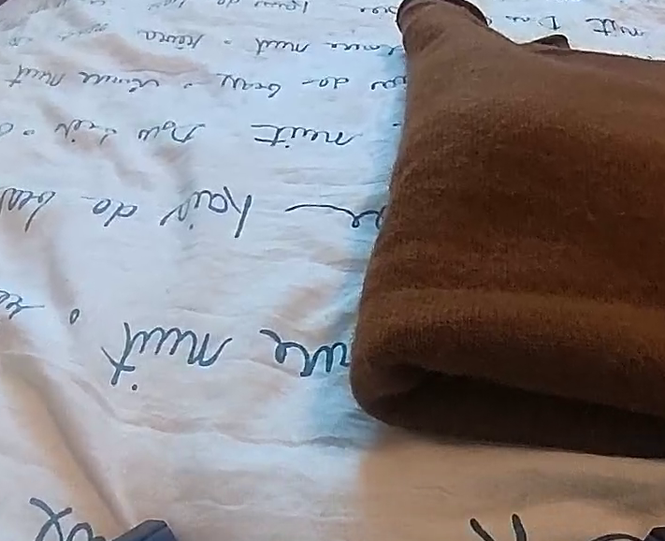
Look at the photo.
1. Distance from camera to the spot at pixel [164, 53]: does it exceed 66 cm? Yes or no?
no
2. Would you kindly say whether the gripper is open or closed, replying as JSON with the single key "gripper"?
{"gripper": "open"}
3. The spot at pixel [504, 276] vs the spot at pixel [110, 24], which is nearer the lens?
spot at pixel [504, 276]
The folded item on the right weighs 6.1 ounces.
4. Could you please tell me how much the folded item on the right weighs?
6.1 ounces
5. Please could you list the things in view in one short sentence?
There is a folded brown garment on a pale sheet printed with dark cursive writing, with the gripper's tips at the bottom edge.
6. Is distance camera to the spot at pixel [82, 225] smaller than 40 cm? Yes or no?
yes
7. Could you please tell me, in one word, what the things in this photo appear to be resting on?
Bed
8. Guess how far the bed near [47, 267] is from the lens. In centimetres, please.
21.9
